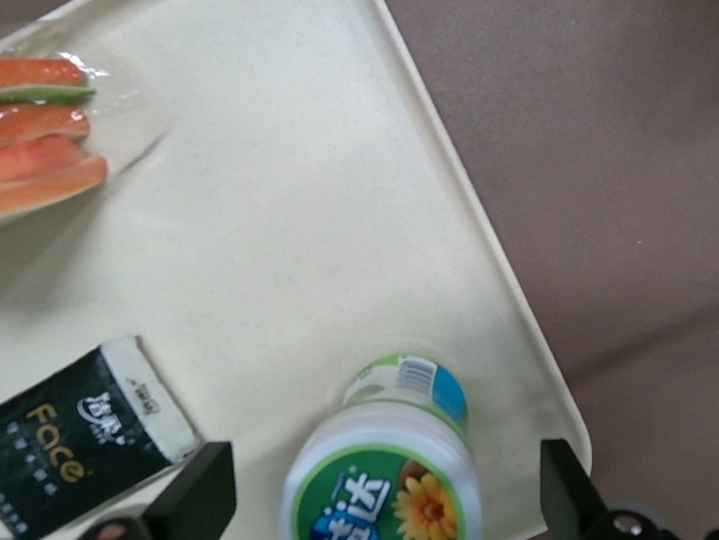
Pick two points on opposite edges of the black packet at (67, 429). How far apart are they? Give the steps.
Physical size ≈ 5.3 cm
Endpoints: (40, 383), (111, 503)
Apparent size = √((111 - 40)² + (503 - 383)²) = 139 px
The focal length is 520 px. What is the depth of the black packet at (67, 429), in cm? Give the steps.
Depth = focal length × physical size / apparent size = 520 × 5.3 / 139 = 19.8 cm
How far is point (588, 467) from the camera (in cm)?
21.0
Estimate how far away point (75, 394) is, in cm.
19.3
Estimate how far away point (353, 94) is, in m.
0.205
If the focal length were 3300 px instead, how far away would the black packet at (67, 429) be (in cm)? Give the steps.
Depth = focal length × physical size / apparent size = 3300 × 5.3 / 139 = 125.8 cm
